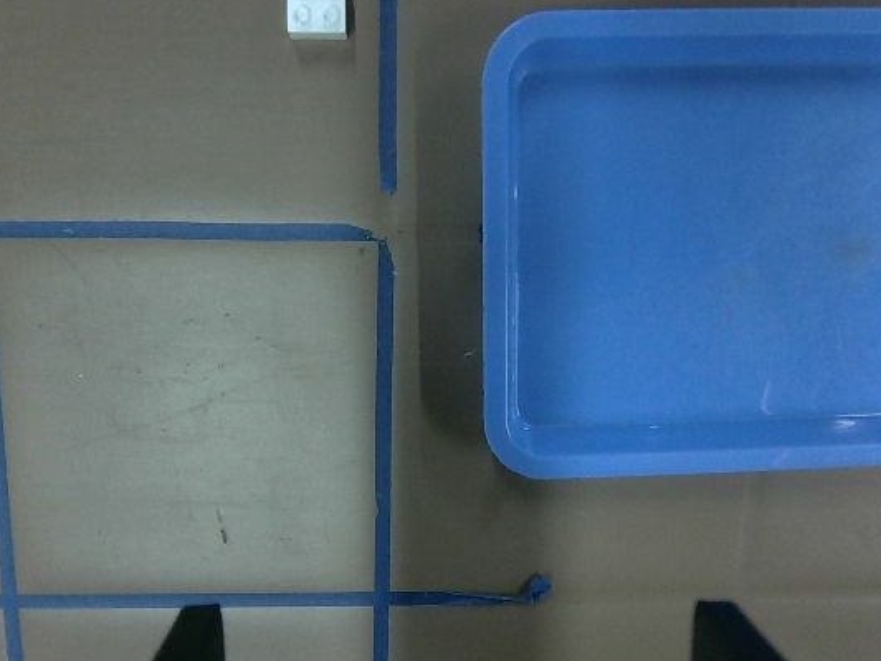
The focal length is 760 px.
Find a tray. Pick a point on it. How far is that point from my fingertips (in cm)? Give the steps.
Where the fingertips would meet: pixel (461, 609), depth ~ 16.0 cm
Tray: pixel (704, 175), depth ~ 46.1 cm
Forward = object depth - fingertip depth = 46.1 - 16.0 = 30.1 cm
Right of the fingertips ~ 16.9 cm
Down from the fingertips ~ -15.2 cm
Total distance = sqrt(forward**2 + right**2 + down**2) = sqrt(30.1**2 + 16.9**2 + (-15.2)**2) = 37.7 cm
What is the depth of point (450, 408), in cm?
48.4
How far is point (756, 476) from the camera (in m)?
0.500
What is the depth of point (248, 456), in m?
0.485
